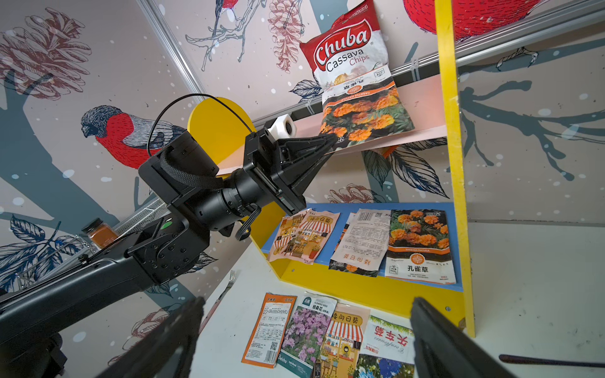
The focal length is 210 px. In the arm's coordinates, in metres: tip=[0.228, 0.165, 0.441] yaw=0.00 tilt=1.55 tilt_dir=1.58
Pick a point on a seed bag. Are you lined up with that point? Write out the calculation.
Seed bag: pixel (366, 114)
Going straight down, the gripper lands: below the picture
Error right in the picture ≈ 0.089 m
Error up in the picture ≈ 0.232 m
Picture right, in the arm's axes = (cos(yaw), sin(yaw)) = (cos(0.00), sin(0.00)) = (1.000, 0.000)
Picture up, in the arm's axes = (-sin(yaw), cos(yaw)) = (0.000, 1.000)
Move = error right × picture right + error up × picture up = 0.089 × (1.000, 0.000) + 0.232 × (0.000, 1.000) = (0.089, 0.232) m
Target = tip + move = (0.228, 0.165) + (0.089, 0.232) = (0.317, 0.397) m
Distance to move = √(0.089² + 0.232²) = 0.248 m
Lined up (within 0.02 m)? 0.248 ≥ 0.02, so no
